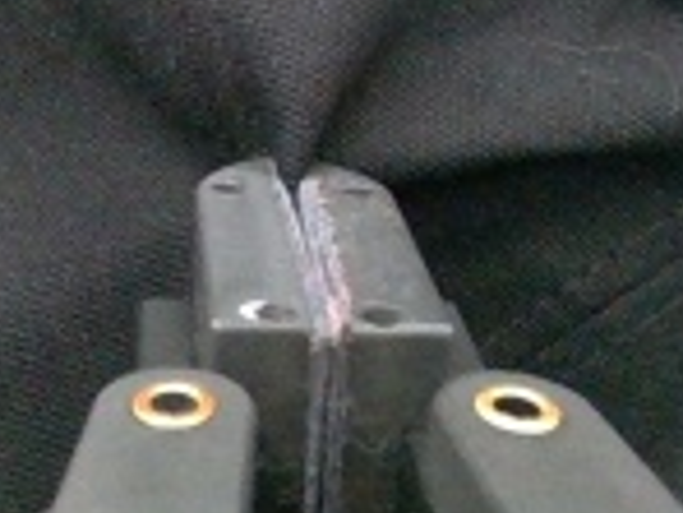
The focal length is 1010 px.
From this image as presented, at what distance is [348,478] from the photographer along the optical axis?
0.083m

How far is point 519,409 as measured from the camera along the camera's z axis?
0.246 feet

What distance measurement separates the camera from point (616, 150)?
117mm

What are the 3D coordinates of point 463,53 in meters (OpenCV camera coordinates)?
(0.014, -0.024, 0.119)

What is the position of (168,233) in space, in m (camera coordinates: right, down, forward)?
(-0.021, -0.003, 0.119)

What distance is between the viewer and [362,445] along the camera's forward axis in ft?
0.269

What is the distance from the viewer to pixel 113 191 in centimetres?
12.1

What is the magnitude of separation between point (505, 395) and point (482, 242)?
0.162ft

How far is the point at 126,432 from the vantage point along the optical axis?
66 millimetres

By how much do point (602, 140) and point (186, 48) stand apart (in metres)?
0.047

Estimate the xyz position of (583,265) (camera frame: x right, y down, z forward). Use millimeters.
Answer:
(28, 1, 124)

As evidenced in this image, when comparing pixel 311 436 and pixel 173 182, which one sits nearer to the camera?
pixel 311 436

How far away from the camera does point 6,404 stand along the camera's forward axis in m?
0.117

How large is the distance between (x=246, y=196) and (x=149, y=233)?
23 millimetres

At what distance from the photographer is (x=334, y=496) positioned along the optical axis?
0.274 feet

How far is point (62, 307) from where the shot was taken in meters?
0.117

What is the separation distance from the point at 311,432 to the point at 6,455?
5.2 cm

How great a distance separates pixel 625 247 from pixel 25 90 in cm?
7.6
